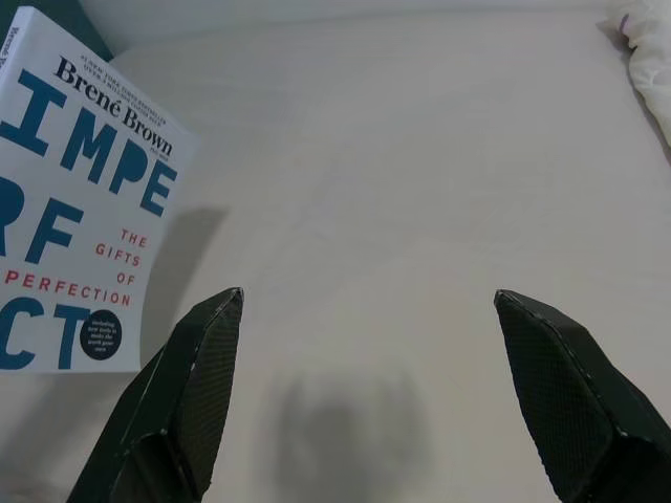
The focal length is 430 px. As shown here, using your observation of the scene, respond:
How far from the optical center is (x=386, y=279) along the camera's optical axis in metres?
0.39

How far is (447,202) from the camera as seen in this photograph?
444 mm

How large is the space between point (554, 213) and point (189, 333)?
1.353ft

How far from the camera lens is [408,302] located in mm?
372

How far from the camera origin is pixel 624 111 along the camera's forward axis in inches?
19.27

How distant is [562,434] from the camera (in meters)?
0.08

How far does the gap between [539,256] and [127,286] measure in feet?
1.17

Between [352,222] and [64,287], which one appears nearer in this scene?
[64,287]

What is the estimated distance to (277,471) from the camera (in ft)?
1.00

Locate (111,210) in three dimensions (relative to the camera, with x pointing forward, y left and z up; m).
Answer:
(0.291, 0.162, 0.022)

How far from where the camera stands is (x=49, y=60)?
0.780 feet

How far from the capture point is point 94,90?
0.871 ft

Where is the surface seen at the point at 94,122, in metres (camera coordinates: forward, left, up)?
(0.269, 0.160, 0.078)

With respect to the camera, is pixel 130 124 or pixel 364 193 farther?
pixel 364 193

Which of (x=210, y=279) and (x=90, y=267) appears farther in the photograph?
(x=210, y=279)

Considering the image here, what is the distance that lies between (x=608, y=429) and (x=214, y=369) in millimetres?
71

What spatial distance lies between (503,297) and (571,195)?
1.224ft

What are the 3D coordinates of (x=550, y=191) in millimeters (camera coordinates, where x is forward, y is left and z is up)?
(429, -222, 52)

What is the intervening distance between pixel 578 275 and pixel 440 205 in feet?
0.48

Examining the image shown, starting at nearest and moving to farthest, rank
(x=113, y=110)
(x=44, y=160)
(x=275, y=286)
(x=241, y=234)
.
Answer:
(x=44, y=160)
(x=113, y=110)
(x=275, y=286)
(x=241, y=234)

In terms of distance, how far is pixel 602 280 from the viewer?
35.3cm

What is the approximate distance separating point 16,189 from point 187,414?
23.5cm

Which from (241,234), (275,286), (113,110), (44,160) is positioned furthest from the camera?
(241,234)
